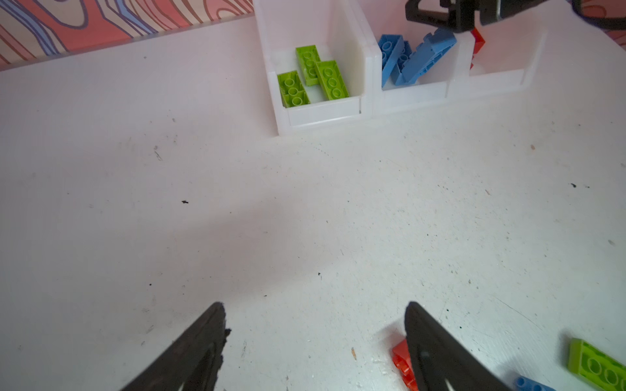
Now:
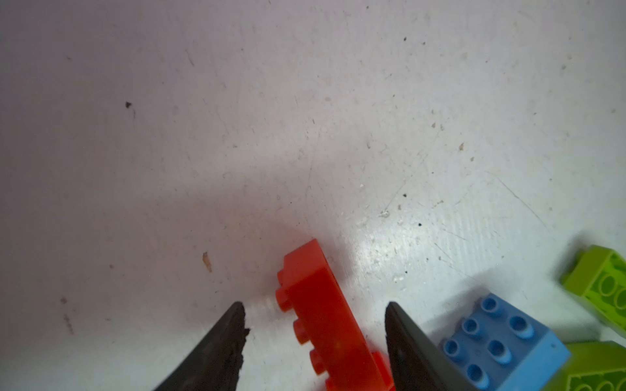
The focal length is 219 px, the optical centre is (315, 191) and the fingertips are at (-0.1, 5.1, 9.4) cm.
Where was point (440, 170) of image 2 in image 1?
[462, 294]
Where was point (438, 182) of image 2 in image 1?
[463, 301]
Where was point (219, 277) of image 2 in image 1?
[360, 363]
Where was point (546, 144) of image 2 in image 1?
[515, 276]
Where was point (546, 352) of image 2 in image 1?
out of view
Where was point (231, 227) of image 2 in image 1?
[364, 332]
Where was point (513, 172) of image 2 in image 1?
[503, 293]
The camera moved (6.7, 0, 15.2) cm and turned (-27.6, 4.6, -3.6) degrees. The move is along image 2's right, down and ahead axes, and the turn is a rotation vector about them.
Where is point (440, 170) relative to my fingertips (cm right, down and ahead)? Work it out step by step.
In image 1: (462, 294)
Lens distortion: small, but non-square pixels can throw off triangulation
Depth by eye ≈ 12.0 cm
Right of the camera = (x - centre x) * depth / focal length = (440 - 315) * 12.0 / 219 = 6.8 cm
Down from the camera = (y - centre y) * depth / focal length = (170 - 191) * 12.0 / 219 = -1.2 cm
Offset = (right, down, depth) - fingertips = (6.8, -1.2, 12.0) - (-0.1, 5.1, 9.4) = (6.9, -6.3, 2.6) cm
Would closing now pinch that exact spot? no
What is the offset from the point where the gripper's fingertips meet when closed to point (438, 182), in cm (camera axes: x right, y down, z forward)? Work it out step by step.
In image 1: (463, 301)
Lens distortion: small, but non-square pixels can throw off triangulation
Depth by eye ≈ 12.1 cm
Right of the camera = (x - centre x) * depth / focal length = (438 - 315) * 12.1 / 219 = 6.8 cm
Down from the camera = (y - centre y) * depth / focal length = (182 - 191) * 12.1 / 219 = -0.5 cm
Offset = (right, down, depth) - fingertips = (6.8, -0.5, 12.1) - (-0.1, 5.1, 9.4) = (6.9, -5.6, 2.7) cm
Would closing now pinch that exact spot? no
